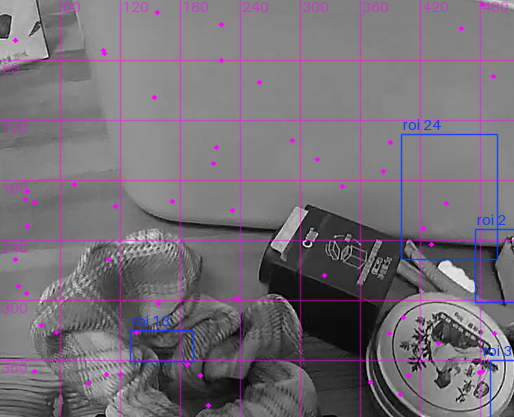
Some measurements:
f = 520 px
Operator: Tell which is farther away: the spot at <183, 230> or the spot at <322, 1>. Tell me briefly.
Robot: The spot at <183, 230>, I'd say.
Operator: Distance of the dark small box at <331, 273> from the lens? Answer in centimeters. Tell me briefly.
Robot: 17.7 centimeters or so.
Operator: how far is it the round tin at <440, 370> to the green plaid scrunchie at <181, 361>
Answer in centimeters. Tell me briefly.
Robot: Straight line: 8.7 centimeters.
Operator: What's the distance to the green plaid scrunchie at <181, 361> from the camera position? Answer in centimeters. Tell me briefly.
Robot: 14.7 centimeters, roughly.
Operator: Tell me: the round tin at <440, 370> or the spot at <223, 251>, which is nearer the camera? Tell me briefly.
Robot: The round tin at <440, 370> is in front.
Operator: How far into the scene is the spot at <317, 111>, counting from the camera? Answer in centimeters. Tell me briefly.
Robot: About 17.2 centimeters.
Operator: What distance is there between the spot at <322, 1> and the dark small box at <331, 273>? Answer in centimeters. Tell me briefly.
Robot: It comes to 8.9 centimeters.
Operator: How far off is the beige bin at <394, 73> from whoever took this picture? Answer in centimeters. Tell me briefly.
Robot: The depth is 15.8 centimeters.
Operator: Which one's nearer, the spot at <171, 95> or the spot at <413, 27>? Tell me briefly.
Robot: The spot at <413, 27>, I think.
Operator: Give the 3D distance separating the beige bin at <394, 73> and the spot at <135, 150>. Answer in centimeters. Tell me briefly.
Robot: Roughly 9.8 centimeters in a straight line.
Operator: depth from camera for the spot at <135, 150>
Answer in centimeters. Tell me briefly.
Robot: 19.5 centimeters or so.
